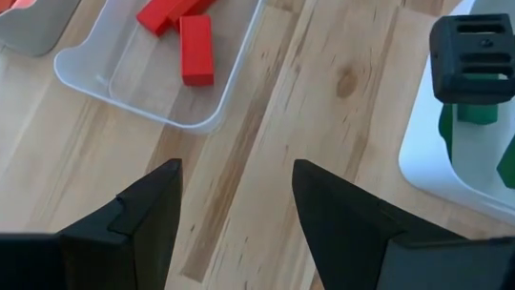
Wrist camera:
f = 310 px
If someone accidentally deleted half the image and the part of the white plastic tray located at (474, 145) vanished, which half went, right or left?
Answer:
right
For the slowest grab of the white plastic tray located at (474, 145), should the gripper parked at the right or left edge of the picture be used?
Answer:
left
